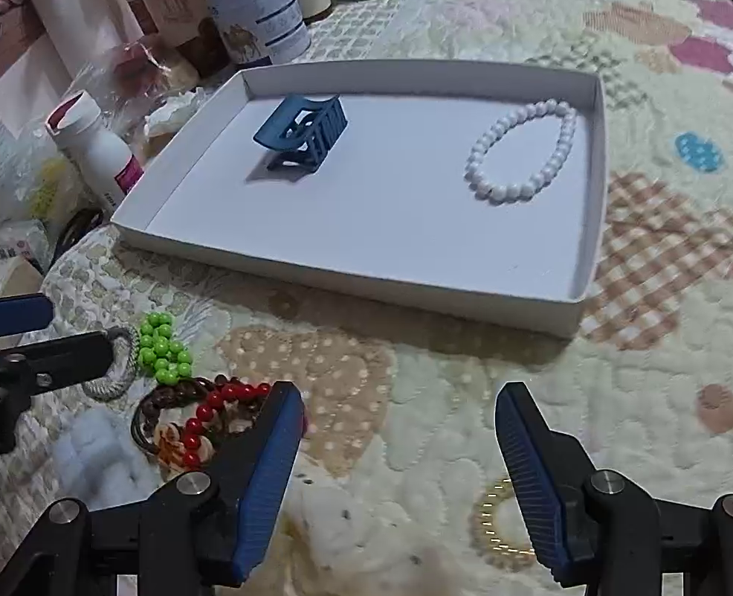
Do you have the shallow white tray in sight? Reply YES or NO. YES
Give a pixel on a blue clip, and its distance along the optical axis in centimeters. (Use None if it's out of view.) (302, 138), 31.5cm
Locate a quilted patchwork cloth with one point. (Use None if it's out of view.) (722, 271)
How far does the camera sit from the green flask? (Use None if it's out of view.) None
